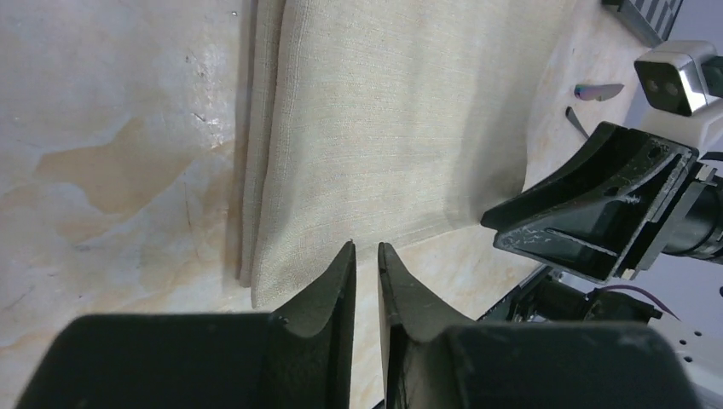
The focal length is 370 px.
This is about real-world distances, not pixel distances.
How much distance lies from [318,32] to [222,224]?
0.089 metres

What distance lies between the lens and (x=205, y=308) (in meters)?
0.159

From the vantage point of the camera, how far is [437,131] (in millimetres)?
238

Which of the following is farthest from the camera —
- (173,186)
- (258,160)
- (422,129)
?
(422,129)

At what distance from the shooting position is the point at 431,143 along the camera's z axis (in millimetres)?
238

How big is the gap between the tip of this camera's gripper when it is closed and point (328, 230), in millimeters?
52

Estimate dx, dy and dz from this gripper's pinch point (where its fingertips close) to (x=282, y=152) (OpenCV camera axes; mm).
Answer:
(-36, -42, 7)

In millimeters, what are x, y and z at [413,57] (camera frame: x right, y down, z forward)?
(25, -79, 197)

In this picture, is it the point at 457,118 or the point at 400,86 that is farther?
the point at 457,118

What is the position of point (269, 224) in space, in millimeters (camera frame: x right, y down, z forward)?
(-43, 9, 163)

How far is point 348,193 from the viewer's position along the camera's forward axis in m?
0.198

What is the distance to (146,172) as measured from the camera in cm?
12.5

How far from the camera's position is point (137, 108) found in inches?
4.60

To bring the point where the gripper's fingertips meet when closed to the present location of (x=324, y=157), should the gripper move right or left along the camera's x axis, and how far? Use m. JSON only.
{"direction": "left", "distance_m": 0.021}

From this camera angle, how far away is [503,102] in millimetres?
287

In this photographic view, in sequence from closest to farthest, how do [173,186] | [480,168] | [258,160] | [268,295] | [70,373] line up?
[70,373] → [173,186] → [258,160] → [268,295] → [480,168]

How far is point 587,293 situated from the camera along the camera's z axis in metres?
0.563

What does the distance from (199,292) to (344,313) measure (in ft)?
0.312

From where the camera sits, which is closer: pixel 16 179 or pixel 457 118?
pixel 16 179

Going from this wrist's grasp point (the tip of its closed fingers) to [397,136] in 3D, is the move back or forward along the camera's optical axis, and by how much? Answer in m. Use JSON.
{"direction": "forward", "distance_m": 0.062}

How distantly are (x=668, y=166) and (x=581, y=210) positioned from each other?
2.16 inches

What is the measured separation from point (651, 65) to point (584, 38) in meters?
0.160

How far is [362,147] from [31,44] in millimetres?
131

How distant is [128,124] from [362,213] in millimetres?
125

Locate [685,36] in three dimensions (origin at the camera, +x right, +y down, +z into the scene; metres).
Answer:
(0.527, -0.279, 0.603)

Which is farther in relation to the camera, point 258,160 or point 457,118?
point 457,118

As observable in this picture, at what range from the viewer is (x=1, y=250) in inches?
4.13
